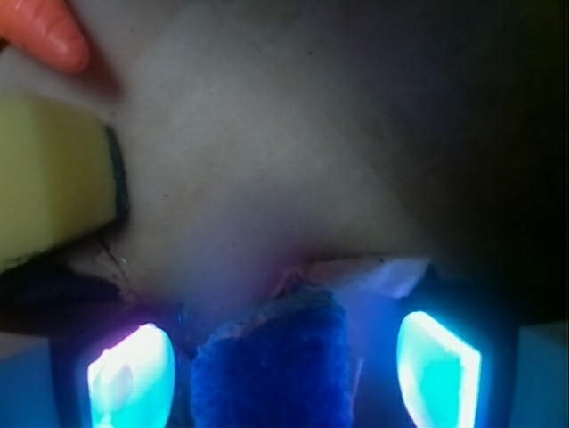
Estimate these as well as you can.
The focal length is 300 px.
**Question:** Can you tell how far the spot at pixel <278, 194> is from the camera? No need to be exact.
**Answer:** 3 in.

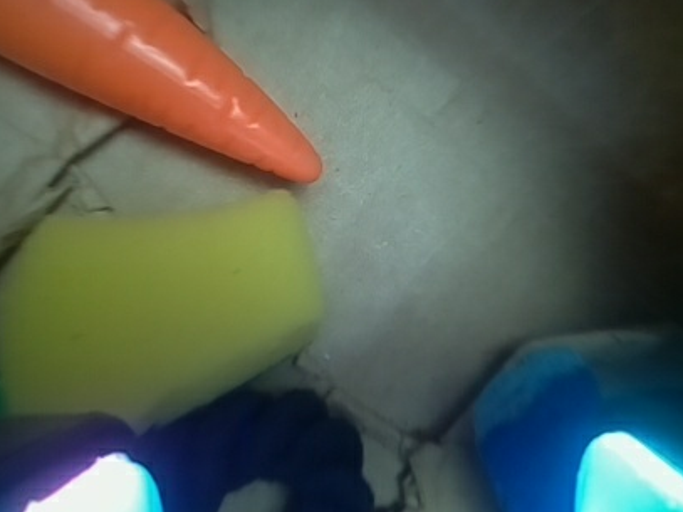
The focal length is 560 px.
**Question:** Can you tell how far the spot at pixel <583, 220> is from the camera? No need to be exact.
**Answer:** 5 in.

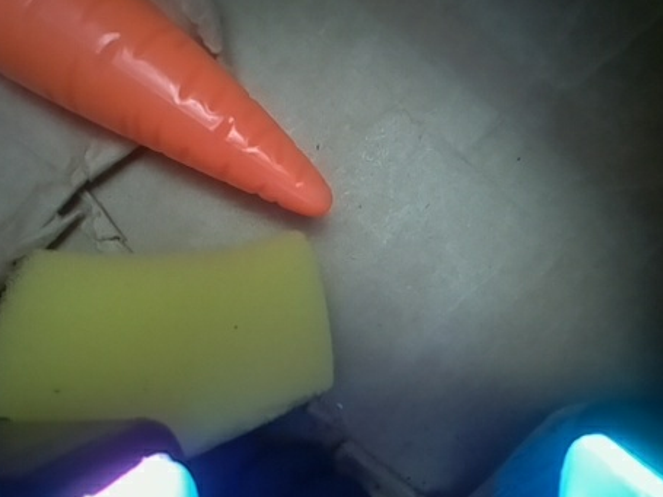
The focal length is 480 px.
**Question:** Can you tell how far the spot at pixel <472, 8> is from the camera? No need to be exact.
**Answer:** 4 in.

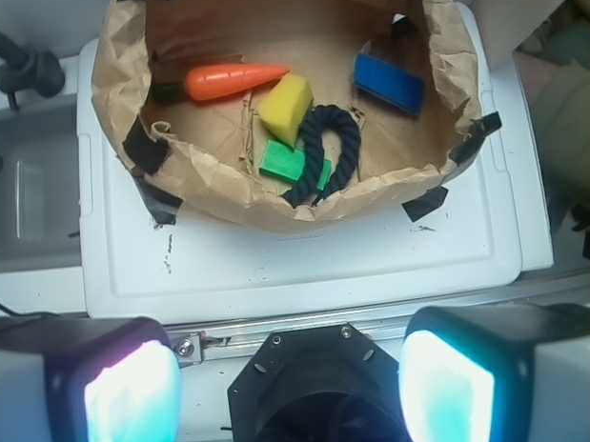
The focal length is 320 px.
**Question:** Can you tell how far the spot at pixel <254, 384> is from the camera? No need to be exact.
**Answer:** 10 in.

